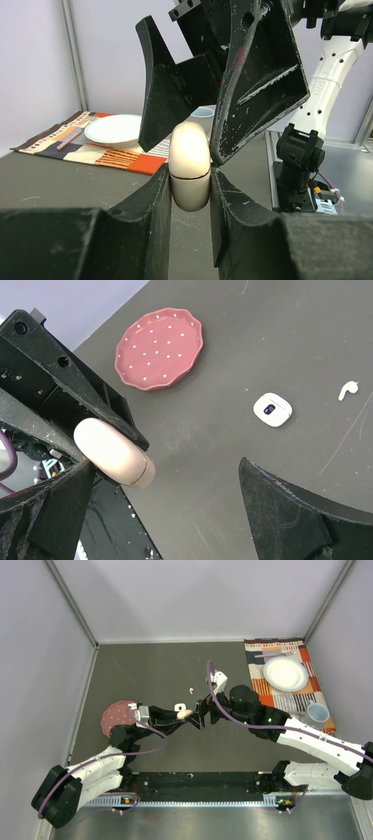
What is the distance that the fingertips are from the white charging case @ (272, 409)? -> 28.1 cm
